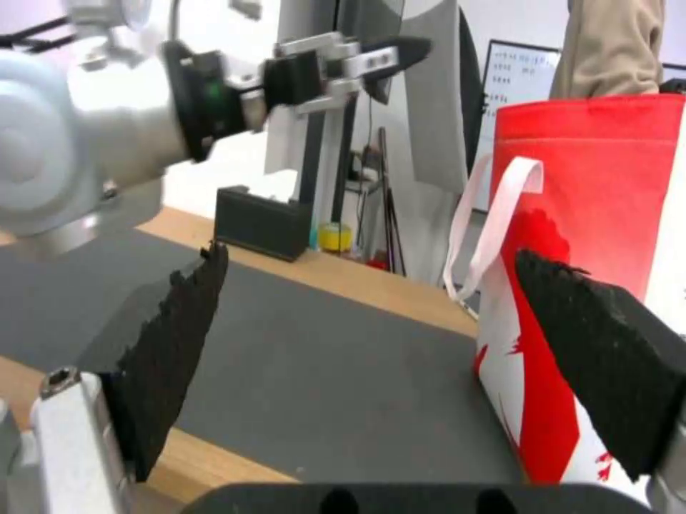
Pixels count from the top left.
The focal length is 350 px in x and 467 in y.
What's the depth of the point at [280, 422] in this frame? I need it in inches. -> 14.2 in
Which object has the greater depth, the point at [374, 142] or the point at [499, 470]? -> The point at [374, 142]
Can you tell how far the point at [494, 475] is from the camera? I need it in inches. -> 14.0 in
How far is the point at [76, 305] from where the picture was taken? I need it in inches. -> 17.9 in
